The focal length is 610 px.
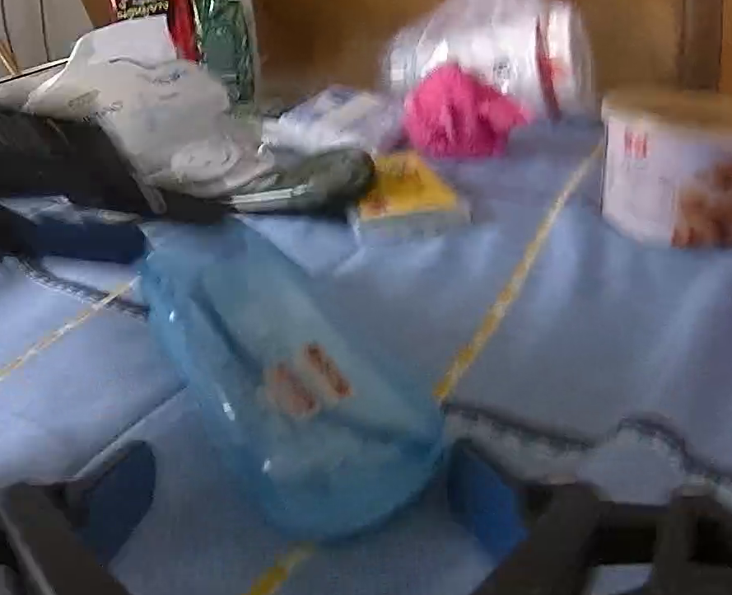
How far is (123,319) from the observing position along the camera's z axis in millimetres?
224

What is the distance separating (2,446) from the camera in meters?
0.170

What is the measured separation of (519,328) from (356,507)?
3.85 inches

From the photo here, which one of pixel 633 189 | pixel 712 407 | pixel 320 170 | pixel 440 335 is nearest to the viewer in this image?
pixel 712 407

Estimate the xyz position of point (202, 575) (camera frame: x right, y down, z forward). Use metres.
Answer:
(-0.036, 0.063, 0.125)

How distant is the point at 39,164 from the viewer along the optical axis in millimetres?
127

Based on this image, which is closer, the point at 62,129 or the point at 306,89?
the point at 62,129

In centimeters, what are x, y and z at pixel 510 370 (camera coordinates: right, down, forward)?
(4.3, 2.1, 17.8)

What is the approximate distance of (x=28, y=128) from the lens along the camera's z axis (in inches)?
4.98

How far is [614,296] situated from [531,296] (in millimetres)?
31

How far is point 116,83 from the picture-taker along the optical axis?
373 mm

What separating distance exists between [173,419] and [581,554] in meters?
0.131

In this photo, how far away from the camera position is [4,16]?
67.4 cm

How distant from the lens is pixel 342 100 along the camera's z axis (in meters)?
0.403

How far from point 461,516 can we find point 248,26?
0.462 m

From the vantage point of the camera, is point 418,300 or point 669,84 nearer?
point 418,300

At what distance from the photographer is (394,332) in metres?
0.200

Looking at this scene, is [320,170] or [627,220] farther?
[320,170]

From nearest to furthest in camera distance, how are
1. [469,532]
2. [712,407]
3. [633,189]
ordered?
[469,532], [712,407], [633,189]

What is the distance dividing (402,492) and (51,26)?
81.4 centimetres

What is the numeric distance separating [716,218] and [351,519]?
0.666 feet

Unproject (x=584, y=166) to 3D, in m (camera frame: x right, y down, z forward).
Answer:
(0.125, -0.073, 0.328)

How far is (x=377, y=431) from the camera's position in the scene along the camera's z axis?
0.122m
